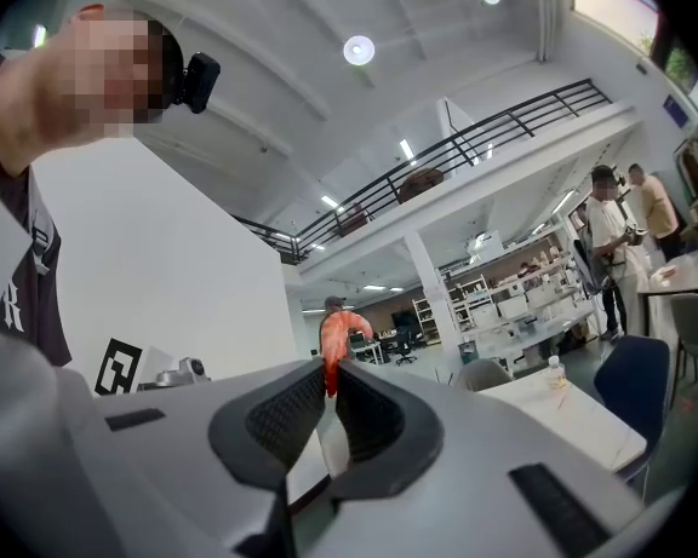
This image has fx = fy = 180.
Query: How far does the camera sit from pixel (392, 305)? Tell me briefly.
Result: Looks like 700 centimetres.
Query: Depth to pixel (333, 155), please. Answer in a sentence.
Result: Pixel (333, 155) sits about 412 centimetres away.
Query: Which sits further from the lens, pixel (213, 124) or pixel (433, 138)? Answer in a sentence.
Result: That would be pixel (433, 138).
